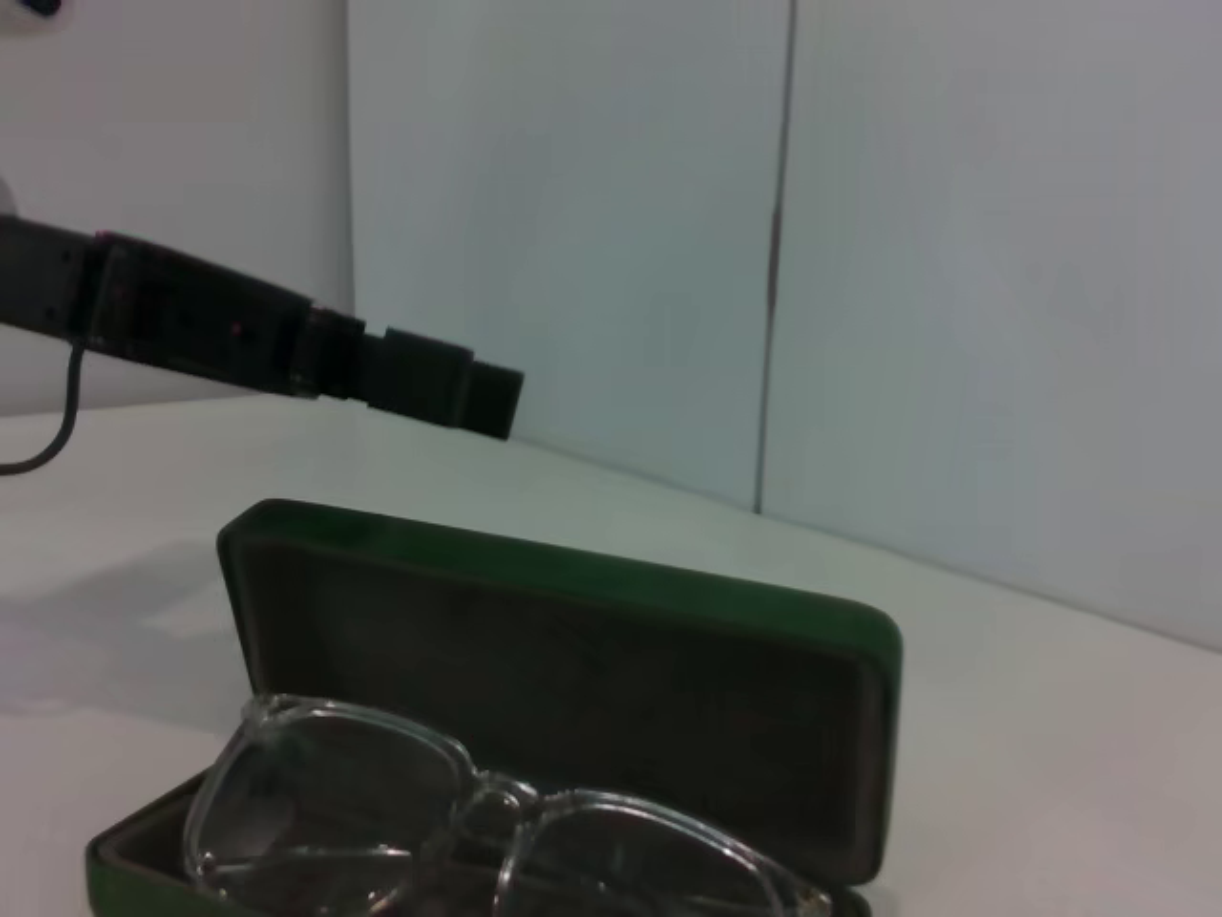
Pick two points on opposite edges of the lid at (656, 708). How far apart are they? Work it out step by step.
Actual span ≈ 15.8 cm
Opposite edges: (239, 631), (893, 752)
Span in pixels = sqrt((893 - 239)^2 + (752 - 631)^2) = 665 px
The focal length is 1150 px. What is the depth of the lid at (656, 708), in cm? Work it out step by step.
Depth = focal length * actual span / span in pixels = 1150 * 15.8 / 665 = 27.3 cm
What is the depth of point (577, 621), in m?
0.255
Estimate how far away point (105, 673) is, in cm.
37.7
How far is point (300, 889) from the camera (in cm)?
24.6
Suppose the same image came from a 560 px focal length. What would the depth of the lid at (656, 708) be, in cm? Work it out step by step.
Depth = focal length * actual span / span in pixels = 560 * 15.8 / 665 = 13.3 cm
